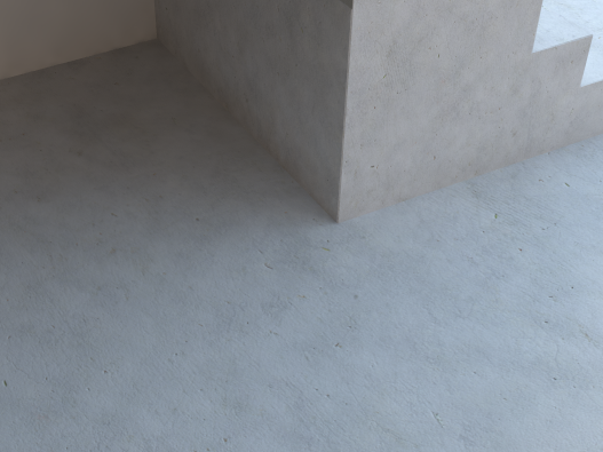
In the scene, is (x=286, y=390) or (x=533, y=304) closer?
(x=286, y=390)

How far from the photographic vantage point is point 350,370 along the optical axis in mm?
2211

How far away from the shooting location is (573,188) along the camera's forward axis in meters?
2.77

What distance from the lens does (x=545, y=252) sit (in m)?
2.55

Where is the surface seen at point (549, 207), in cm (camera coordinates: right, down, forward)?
(63, -4, 270)

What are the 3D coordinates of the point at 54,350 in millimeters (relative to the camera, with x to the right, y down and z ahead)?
(-558, 279, 2230)

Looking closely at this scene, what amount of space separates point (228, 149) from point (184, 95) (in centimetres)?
33

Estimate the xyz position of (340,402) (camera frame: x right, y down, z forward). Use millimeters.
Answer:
(83, 373, 2134)

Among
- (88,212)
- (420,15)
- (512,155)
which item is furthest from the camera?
(512,155)

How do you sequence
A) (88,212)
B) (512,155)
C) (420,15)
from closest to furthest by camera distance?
(420,15)
(88,212)
(512,155)

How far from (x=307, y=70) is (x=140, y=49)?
0.99 metres

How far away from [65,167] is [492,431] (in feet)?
4.59

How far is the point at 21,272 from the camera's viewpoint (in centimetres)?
244

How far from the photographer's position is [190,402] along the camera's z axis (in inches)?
83.5

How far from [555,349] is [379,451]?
504 mm

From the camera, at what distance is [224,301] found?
7.81 ft

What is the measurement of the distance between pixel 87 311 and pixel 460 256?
36.1 inches

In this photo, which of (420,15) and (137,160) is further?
(137,160)

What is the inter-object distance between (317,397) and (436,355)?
296 millimetres

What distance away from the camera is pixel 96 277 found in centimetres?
243

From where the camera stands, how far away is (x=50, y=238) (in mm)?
2552

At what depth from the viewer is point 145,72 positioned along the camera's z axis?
322cm

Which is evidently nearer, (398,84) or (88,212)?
(398,84)
